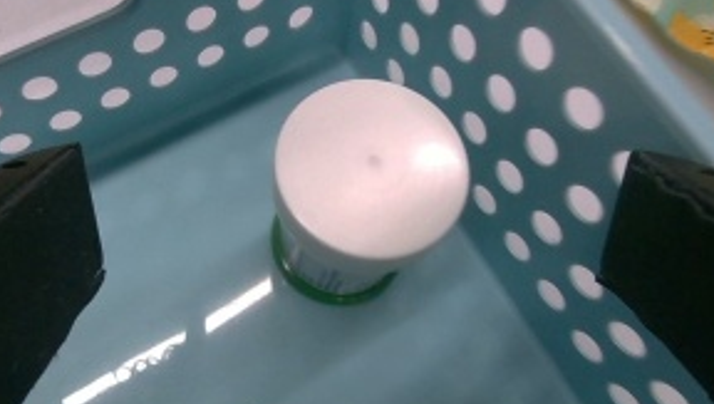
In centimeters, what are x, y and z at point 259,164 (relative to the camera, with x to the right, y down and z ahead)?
(-3.1, -1.1, 16.5)

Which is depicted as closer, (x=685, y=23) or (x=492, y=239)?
(x=492, y=239)

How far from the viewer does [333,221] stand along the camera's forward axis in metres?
0.105

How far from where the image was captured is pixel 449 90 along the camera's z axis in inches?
5.53

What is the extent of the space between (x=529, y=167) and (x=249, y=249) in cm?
8.0

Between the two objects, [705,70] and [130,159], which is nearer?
[130,159]

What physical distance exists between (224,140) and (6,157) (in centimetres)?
6.1

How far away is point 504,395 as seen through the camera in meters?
0.151

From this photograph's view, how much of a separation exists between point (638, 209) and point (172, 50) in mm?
118

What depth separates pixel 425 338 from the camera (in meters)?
0.153

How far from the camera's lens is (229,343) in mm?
146

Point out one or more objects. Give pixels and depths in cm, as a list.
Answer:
- light blue perforated basket [561, 95]: 10.9 cm
- white lid [373, 184]: 10.9 cm

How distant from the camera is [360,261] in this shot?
10.5 cm

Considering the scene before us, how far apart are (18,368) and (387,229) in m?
0.066

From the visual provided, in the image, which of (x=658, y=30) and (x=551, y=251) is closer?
(x=551, y=251)

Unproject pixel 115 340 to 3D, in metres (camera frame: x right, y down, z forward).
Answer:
(-0.067, 0.039, 0.143)

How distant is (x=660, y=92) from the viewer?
0.093 meters

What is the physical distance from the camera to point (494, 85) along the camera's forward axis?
0.410ft
